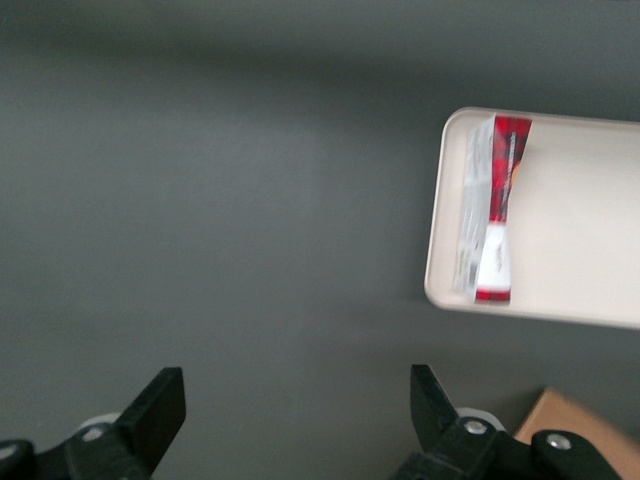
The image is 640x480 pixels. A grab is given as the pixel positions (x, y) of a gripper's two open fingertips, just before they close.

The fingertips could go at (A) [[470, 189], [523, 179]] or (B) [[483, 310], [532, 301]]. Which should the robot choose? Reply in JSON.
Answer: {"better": "A", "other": "slips"}

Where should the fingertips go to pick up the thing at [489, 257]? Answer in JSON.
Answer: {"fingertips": [[471, 222], [518, 218]]}

